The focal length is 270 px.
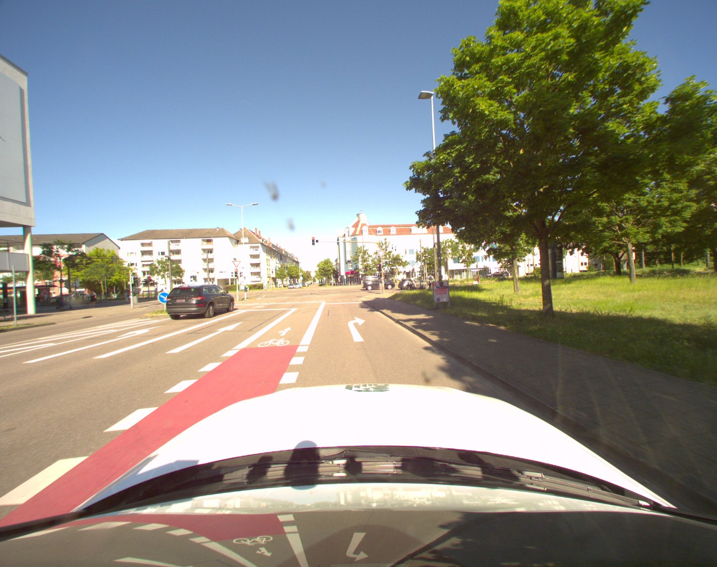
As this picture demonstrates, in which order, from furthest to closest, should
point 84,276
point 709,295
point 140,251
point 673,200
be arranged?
1. point 140,251
2. point 84,276
3. point 673,200
4. point 709,295

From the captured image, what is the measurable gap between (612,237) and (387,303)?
16799mm

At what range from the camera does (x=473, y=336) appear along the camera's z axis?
624 centimetres

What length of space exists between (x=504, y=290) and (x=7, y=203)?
36453mm

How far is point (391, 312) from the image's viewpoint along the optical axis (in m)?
11.6

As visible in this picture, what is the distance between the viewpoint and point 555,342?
205 inches

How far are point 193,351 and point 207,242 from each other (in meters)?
78.9

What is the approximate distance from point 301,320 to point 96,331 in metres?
7.56

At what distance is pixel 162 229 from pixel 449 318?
91.5m

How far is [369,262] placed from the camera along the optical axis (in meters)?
76.5

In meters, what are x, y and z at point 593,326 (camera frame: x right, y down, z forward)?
(5.31, 1.03, 6.21)

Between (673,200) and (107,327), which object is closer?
(107,327)

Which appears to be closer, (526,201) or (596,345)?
(596,345)

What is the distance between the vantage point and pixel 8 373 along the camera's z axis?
522 centimetres

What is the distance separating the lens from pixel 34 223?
21.2 m

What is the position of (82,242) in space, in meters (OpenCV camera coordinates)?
(-71.84, -9.83, 68.48)

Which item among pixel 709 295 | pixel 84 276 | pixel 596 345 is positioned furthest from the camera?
pixel 84 276

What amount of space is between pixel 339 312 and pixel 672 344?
36.9 feet

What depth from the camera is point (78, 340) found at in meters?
8.44

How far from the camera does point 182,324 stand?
11.3 m

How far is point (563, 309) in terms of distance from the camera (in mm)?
9309

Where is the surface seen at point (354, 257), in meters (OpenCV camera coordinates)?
(-2.18, -6.12, 67.19)

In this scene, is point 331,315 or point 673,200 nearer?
point 331,315
